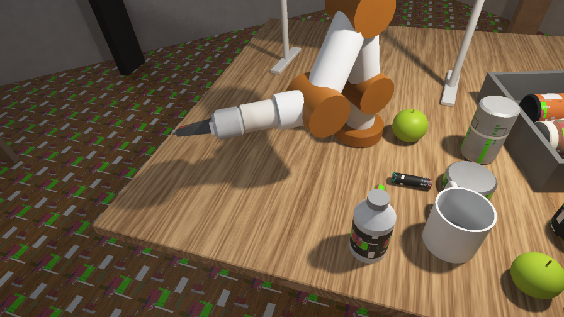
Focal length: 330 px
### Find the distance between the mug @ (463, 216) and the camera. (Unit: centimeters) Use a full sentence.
The camera sees the mug @ (463, 216) at a depth of 54.6 centimetres.

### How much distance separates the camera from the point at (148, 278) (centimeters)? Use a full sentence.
The photo places the point at (148, 278) at a depth of 132.2 centimetres.

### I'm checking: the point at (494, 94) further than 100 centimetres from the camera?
no

